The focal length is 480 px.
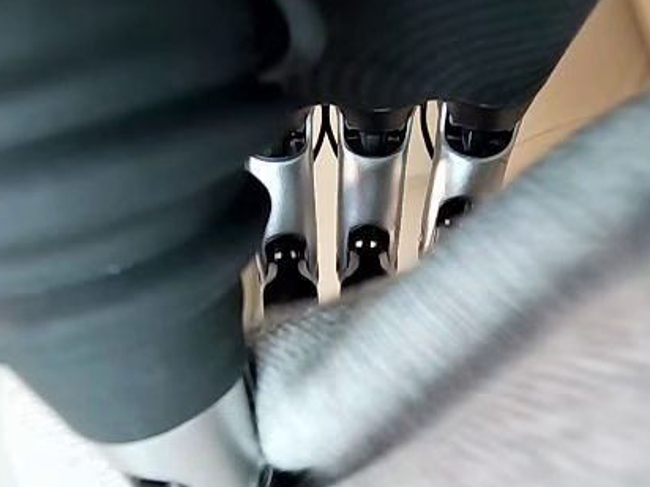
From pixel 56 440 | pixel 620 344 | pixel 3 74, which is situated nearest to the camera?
pixel 3 74

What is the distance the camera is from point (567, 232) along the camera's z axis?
67 mm

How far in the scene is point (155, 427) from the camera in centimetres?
6.0

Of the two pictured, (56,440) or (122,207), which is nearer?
(122,207)

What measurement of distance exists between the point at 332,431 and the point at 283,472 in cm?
1.1

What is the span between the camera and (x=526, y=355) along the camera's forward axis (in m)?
0.06

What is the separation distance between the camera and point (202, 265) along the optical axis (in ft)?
0.16

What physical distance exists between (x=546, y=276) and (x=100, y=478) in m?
0.08

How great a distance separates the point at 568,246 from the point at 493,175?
0.07 metres

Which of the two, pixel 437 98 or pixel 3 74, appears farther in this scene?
pixel 437 98

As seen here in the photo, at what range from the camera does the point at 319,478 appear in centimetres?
7.0

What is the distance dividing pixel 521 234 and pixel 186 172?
0.158ft

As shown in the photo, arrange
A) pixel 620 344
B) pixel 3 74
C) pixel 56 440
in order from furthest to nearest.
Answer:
pixel 56 440
pixel 620 344
pixel 3 74

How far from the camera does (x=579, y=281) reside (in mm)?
65

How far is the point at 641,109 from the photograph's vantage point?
2.84 inches

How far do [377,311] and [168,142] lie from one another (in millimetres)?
42

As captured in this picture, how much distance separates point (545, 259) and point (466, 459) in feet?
0.10

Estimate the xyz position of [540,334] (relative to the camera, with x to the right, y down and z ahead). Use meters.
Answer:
(0.029, 0.012, 0.064)

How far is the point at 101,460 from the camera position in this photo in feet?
0.28

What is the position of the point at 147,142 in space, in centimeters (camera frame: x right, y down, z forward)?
(-1.5, -0.9, 4.2)

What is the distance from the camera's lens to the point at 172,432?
0.06 m

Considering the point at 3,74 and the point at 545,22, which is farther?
the point at 545,22

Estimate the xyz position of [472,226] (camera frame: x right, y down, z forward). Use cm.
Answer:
(2.3, -0.3, 7.4)
